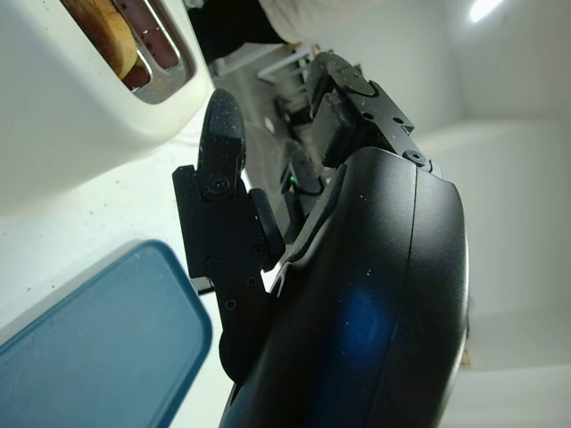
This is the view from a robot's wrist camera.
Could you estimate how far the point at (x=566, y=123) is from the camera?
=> 257.0 cm
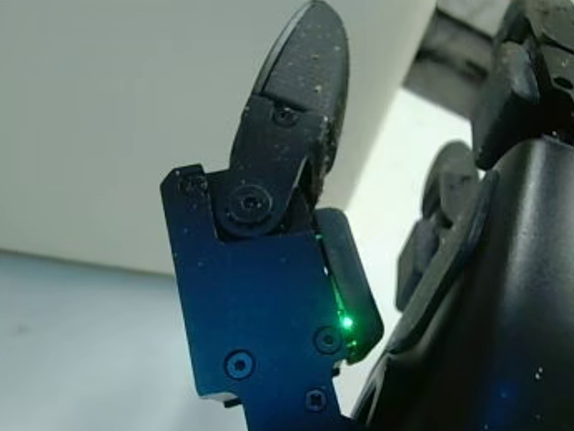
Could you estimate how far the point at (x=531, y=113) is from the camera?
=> 9.2 cm
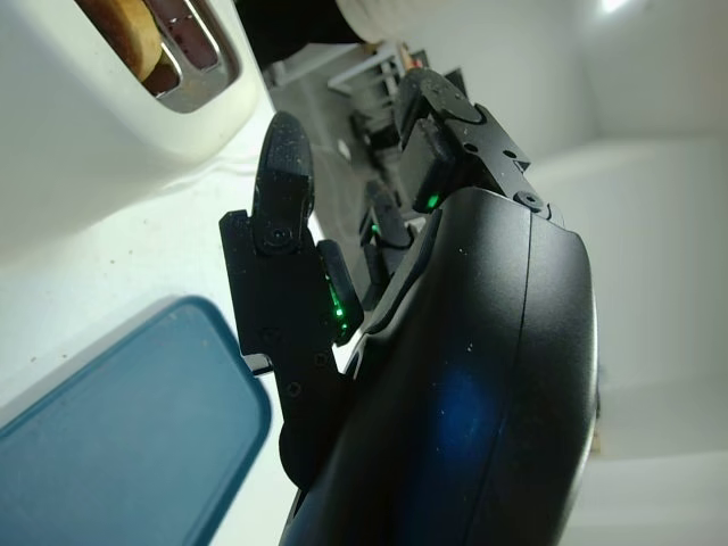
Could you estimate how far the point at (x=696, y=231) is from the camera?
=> 277.4 cm
